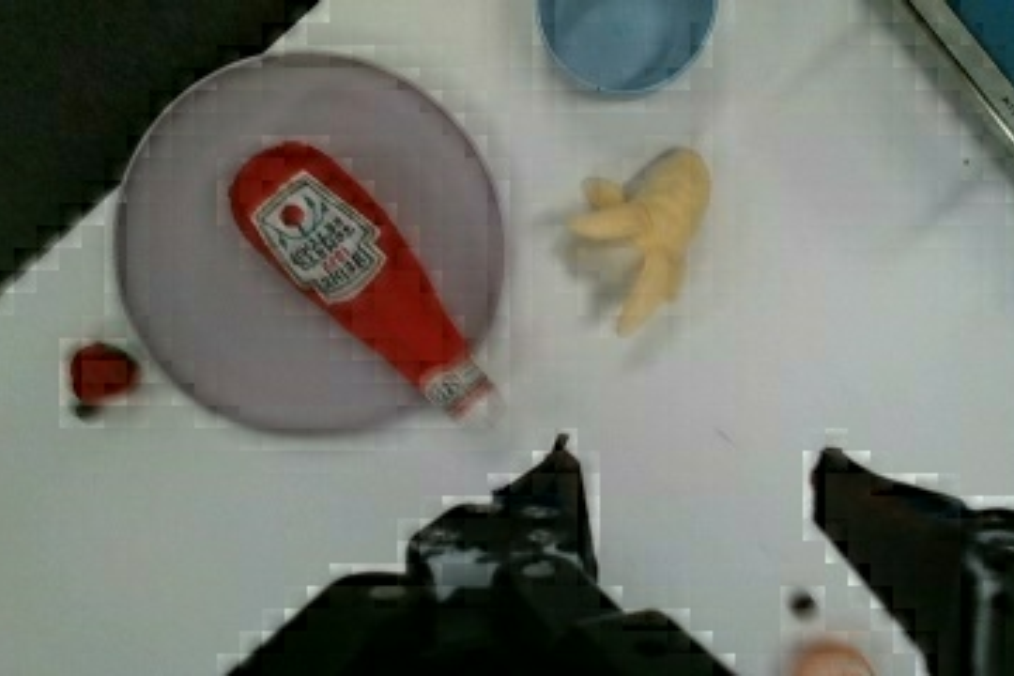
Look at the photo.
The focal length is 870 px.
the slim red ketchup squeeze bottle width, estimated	6.1 cm.
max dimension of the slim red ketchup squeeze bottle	20.6 cm.
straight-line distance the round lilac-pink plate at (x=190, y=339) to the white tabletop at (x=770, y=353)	36.8 cm.
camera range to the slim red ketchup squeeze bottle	51.4 cm.
